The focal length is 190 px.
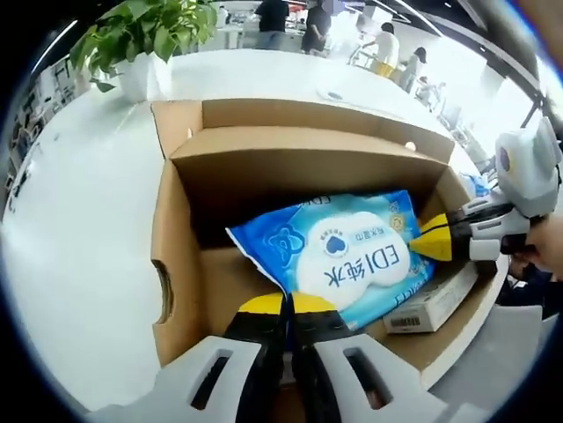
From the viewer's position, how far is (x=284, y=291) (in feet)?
0.35

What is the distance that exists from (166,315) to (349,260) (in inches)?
4.90

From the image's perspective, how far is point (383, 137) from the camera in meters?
0.28

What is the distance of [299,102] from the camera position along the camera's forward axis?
0.23 metres

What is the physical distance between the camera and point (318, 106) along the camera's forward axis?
9.54 inches

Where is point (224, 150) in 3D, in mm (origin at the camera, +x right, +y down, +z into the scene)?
(-38, -36, 104)

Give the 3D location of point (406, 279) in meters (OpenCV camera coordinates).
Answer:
(0.105, 0.062, 0.131)

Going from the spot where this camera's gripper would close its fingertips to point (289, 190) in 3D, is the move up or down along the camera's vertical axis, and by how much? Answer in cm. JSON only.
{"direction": "up", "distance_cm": 6.5}

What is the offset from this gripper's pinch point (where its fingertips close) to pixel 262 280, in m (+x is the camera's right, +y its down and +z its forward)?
(-0.019, 0.010, 0.025)

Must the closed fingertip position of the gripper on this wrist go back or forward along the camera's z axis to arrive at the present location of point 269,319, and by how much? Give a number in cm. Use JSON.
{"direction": "back", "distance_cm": 4.7}

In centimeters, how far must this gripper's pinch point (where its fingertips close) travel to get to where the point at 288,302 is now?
2.2

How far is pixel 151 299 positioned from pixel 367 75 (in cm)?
110.1

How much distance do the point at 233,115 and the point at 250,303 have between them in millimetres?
225

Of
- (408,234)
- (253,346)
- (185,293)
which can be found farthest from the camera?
(408,234)

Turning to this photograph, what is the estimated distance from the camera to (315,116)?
251 mm

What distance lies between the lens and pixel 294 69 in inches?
19.25

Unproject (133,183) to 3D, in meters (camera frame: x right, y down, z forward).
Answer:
(-0.199, -0.034, 0.176)

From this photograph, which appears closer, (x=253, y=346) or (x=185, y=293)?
(x=253, y=346)

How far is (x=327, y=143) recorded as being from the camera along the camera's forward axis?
139 millimetres

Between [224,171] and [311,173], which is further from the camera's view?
[311,173]

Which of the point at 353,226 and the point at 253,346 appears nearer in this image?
the point at 253,346

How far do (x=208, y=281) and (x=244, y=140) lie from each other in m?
0.12

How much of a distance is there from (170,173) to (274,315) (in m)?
0.10

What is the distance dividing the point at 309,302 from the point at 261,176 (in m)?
0.09

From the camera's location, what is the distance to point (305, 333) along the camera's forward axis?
0.215ft

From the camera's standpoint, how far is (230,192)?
0.13 metres

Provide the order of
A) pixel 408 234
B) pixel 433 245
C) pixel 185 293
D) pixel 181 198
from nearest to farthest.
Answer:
pixel 185 293, pixel 181 198, pixel 433 245, pixel 408 234
